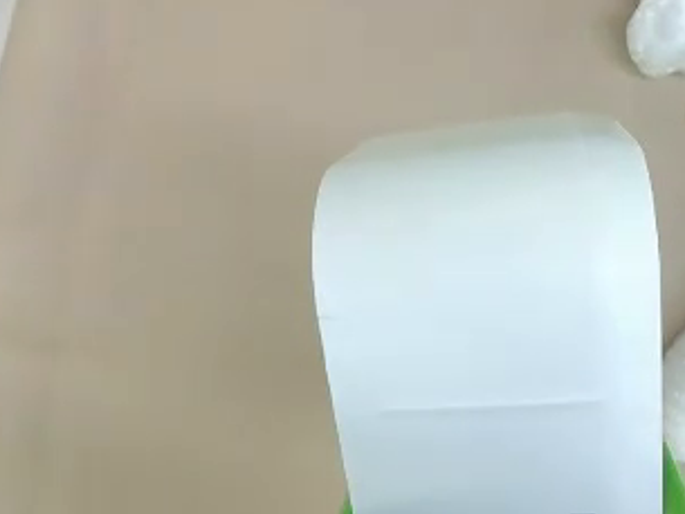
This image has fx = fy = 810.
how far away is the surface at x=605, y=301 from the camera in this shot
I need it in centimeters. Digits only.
10.4
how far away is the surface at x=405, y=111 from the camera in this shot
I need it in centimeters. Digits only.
44.9
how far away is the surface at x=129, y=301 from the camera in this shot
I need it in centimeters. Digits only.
46.7
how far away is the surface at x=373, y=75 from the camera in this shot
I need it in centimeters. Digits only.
44.9
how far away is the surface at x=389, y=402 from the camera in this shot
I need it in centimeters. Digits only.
11.6
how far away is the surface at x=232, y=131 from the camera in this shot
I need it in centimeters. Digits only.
45.7
